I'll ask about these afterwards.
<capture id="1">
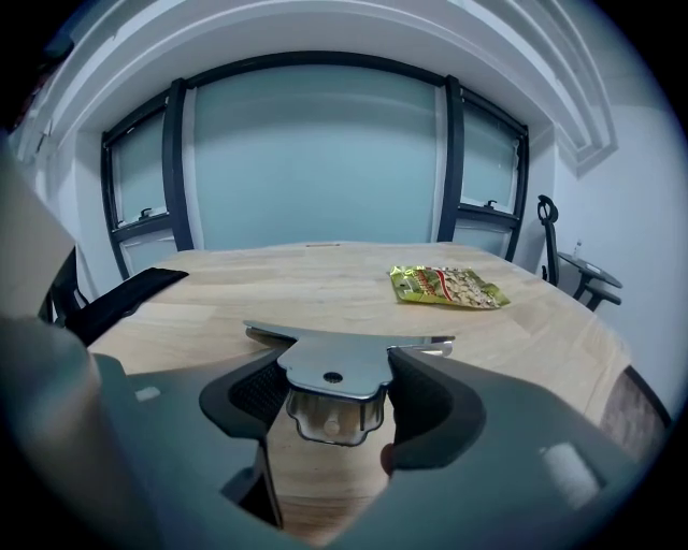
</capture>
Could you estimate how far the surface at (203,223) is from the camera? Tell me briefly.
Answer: About 31.4 inches from the camera.
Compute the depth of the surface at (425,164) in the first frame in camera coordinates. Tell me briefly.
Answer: Maybe 32.0 inches.
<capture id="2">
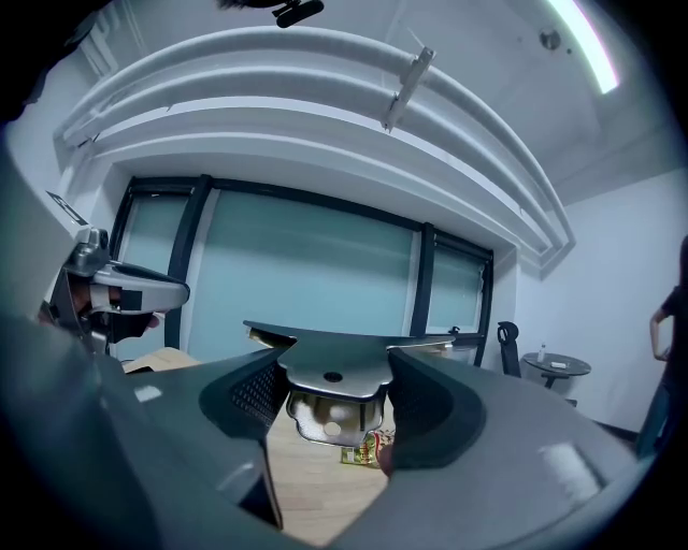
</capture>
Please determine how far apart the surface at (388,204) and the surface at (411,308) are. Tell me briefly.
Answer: Looks like 29.4 inches.
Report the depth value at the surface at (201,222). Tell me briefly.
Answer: 34.2 inches.
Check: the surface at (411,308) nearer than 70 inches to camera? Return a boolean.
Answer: true
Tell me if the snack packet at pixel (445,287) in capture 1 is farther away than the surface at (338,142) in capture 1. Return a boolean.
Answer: false
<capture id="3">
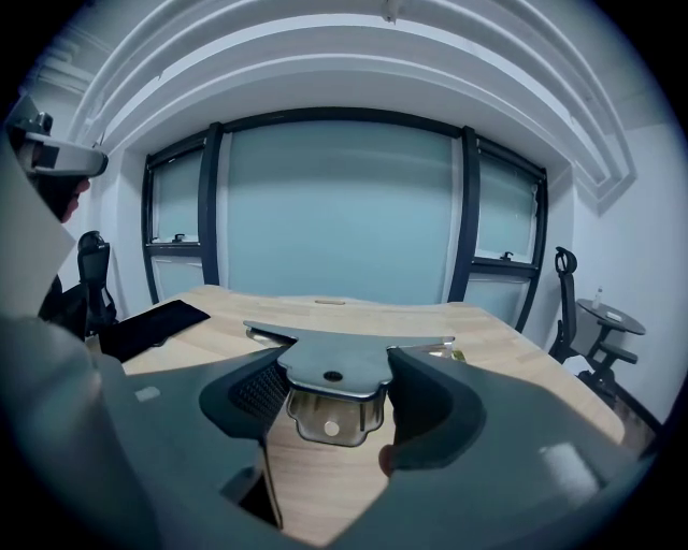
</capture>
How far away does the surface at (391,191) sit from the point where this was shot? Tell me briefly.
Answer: The depth is 34.1 inches.
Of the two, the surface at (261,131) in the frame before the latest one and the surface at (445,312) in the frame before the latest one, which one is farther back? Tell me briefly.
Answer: Farther: the surface at (445,312) in the frame before the latest one
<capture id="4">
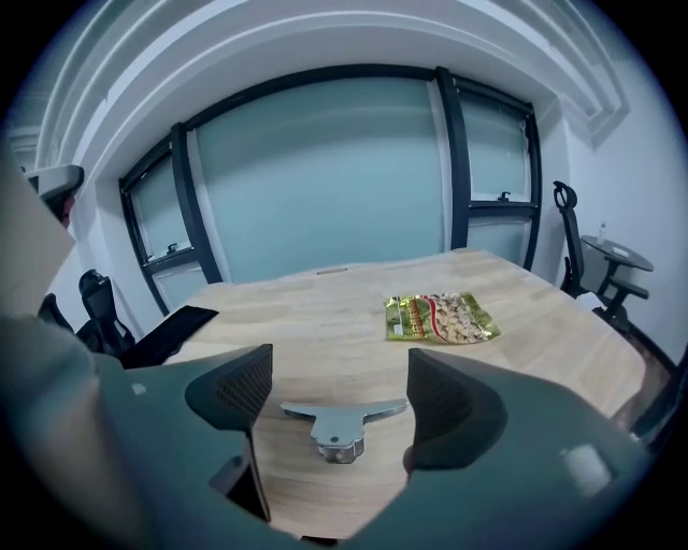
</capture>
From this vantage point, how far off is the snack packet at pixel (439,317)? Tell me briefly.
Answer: About 11.5 inches.
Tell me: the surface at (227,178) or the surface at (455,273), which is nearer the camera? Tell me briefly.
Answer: It looks like the surface at (455,273) is nearer.
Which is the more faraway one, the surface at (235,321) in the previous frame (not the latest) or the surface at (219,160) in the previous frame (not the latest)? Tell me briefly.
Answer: The more distant is the surface at (219,160) in the previous frame (not the latest).
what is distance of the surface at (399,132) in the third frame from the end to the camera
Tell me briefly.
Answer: I'd estimate 26.2 inches.
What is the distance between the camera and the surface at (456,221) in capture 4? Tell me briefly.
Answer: I'd say 33.1 inches.
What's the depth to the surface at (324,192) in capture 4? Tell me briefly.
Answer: Somewhere near 33.3 inches.
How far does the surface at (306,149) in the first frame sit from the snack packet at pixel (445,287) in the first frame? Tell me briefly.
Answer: 35.1 inches
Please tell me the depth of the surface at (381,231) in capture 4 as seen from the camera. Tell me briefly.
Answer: 36.8 inches from the camera.
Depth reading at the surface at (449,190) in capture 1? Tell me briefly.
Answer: Somewhere near 32.1 inches.
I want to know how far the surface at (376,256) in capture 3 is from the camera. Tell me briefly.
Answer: Roughly 37.5 inches.
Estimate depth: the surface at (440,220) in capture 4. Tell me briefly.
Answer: About 35.6 inches from the camera.
